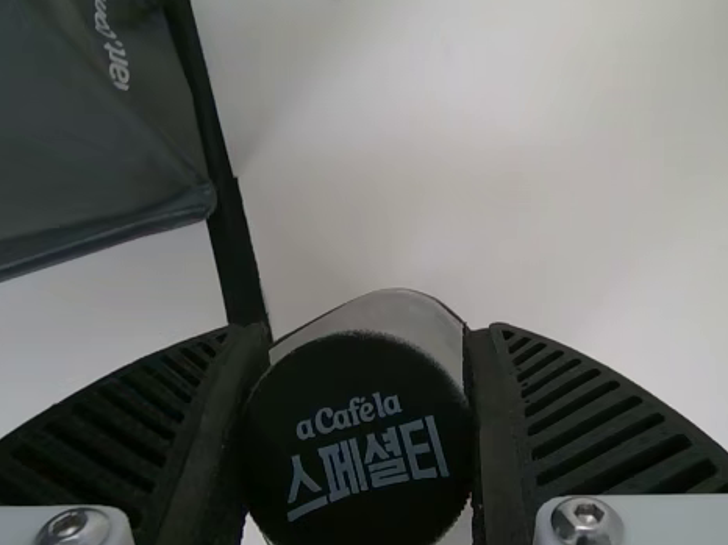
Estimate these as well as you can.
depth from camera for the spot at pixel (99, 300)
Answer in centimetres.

30.4

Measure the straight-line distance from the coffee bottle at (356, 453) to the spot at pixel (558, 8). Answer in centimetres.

31.0

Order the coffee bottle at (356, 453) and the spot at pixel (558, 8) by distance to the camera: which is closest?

coffee bottle at (356, 453)

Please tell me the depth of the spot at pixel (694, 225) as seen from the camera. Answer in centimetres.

29.1

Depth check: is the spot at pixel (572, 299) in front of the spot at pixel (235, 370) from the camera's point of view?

No

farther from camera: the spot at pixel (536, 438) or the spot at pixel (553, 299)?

spot at pixel (553, 299)

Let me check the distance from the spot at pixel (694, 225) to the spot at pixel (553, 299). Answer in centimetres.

8.1

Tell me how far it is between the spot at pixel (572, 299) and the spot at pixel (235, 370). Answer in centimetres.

21.8

